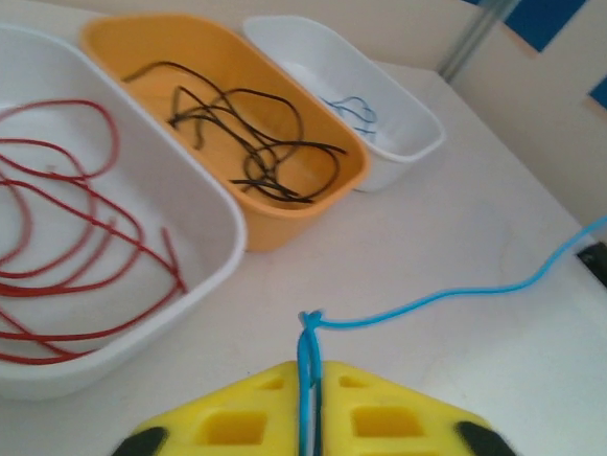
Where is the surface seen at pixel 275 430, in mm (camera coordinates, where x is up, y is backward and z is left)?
(-31, -63, 4)

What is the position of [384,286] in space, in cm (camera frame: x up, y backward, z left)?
(-5.2, -36.9, -7.3)

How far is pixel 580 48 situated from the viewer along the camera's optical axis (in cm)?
66.7

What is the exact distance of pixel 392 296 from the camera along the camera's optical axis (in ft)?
1.196

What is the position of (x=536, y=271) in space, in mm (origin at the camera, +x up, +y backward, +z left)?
(-53, -495, -283)

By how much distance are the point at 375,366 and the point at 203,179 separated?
18.6 centimetres

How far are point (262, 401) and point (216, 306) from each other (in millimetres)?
222

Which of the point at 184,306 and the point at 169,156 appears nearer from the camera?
the point at 184,306

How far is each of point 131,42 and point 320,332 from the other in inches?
11.84

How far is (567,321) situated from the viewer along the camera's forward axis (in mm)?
455

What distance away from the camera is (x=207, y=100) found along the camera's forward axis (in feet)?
1.403

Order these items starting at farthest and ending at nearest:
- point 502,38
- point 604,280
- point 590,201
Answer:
point 502,38 → point 590,201 → point 604,280

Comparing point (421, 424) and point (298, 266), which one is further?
point (298, 266)

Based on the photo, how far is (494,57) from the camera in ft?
2.548

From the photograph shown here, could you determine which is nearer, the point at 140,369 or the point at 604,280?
the point at 140,369

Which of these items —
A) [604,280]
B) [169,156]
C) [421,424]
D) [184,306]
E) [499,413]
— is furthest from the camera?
[604,280]

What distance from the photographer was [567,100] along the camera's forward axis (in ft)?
2.260

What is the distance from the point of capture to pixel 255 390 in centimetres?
7.6

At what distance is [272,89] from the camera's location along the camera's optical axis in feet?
1.349

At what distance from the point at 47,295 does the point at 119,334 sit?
48mm

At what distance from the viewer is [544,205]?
0.626 meters

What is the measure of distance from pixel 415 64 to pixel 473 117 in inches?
6.38

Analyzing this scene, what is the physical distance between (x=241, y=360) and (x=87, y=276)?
0.112 meters
